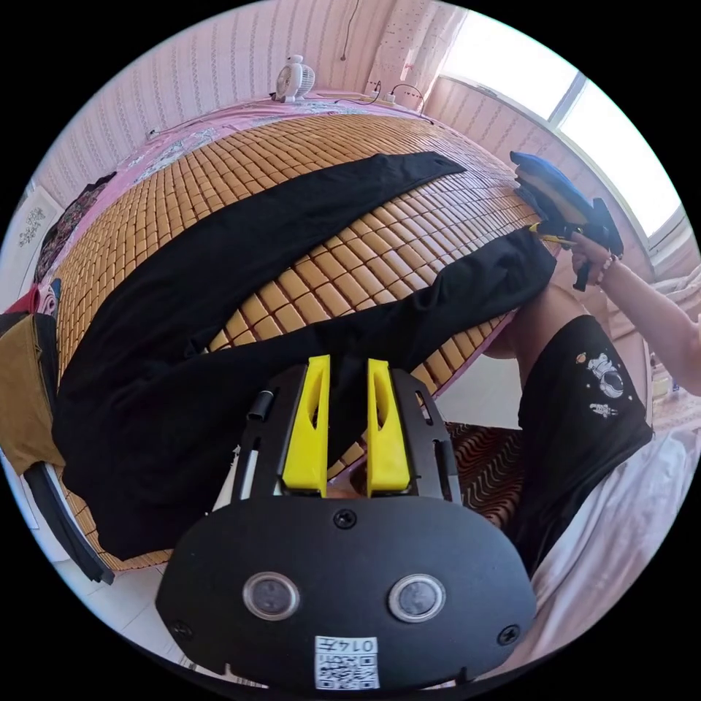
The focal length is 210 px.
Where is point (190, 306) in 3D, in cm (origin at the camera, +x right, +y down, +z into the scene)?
(-18.0, -5.7, 18.1)

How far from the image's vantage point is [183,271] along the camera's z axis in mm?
186

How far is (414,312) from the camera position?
0.660 feet

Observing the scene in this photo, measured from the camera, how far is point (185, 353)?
6.53 inches

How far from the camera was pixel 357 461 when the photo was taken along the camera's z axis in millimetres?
180

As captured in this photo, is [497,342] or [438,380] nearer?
[438,380]

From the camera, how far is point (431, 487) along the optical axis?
5.8cm

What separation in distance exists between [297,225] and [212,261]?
4.63 inches

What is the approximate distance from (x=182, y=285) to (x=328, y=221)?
202 millimetres

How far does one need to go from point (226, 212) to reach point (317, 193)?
0.456 ft

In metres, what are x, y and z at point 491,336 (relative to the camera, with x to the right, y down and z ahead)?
(0.193, -0.031, 0.249)

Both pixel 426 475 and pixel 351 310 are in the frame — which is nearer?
pixel 426 475

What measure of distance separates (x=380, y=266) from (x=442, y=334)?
110 mm

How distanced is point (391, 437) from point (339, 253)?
0.743 feet

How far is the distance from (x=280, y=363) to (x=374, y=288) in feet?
0.430

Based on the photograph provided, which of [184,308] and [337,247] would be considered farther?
[337,247]

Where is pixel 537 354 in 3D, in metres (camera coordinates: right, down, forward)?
(0.312, -0.006, 0.267)

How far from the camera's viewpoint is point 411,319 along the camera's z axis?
0.654ft

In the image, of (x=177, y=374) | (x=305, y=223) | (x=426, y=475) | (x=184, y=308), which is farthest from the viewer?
(x=305, y=223)

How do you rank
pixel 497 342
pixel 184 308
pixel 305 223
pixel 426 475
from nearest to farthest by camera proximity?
pixel 426 475 < pixel 184 308 < pixel 305 223 < pixel 497 342

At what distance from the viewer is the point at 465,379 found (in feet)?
3.104

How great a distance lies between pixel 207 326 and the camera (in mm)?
182

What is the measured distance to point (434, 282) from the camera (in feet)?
0.727
